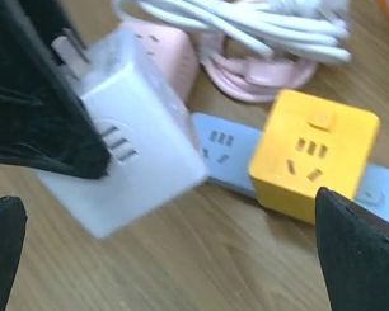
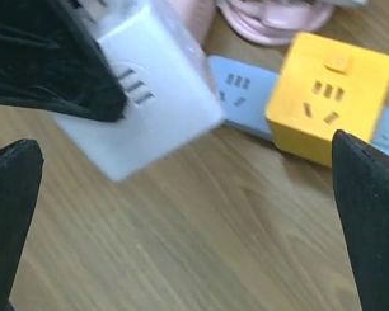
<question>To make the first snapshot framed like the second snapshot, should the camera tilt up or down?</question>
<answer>down</answer>
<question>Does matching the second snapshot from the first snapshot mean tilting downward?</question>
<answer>yes</answer>
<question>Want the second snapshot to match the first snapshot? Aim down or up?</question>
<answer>up</answer>
